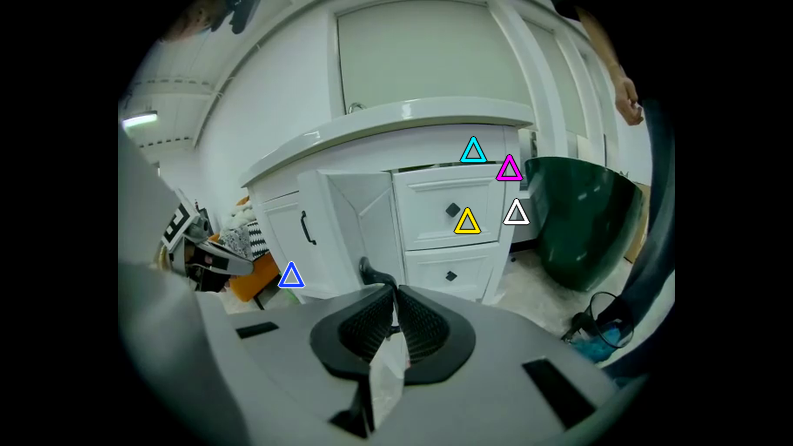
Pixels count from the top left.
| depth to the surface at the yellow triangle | 335 millimeters. |
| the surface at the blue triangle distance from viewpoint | 511 millimeters. |
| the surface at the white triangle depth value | 303 millimeters. |
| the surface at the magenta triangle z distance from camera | 268 millimeters. |
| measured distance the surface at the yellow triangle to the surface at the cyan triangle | 187 millimeters. |
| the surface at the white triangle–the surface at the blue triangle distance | 926 millimeters. |
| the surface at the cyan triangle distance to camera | 271 millimeters. |
